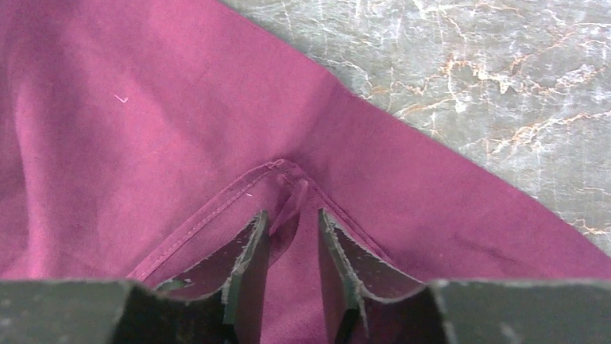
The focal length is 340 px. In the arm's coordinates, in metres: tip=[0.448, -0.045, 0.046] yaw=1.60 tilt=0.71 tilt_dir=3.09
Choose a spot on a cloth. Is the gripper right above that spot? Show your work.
Cloth: at (163, 124)
Where the gripper would land: (288, 201)
Error right in the picture ≈ -0.063 m
Error up in the picture ≈ 0.040 m
Picture right, in the arm's axes = (cos(yaw), sin(yaw)) = (cos(1.60), sin(1.60)) = (-0.029, 1.000)
Picture up, in the arm's axes = (-sin(yaw), cos(yaw)) = (-1.000, -0.029)
Move = error right × picture right + error up × picture up = -0.063 × (-0.029, 1.000) + 0.040 × (-1.000, -0.029) = (-0.038, -0.064) m
New position = tip + move = (0.448, -0.045) + (-0.038, -0.064) = (0.410, -0.109) m
Length of the move = √((-0.038)² + (-0.064)²) = 0.074 m
Lined up (within 0.02 m)? 0.074 ≥ 0.02, so no
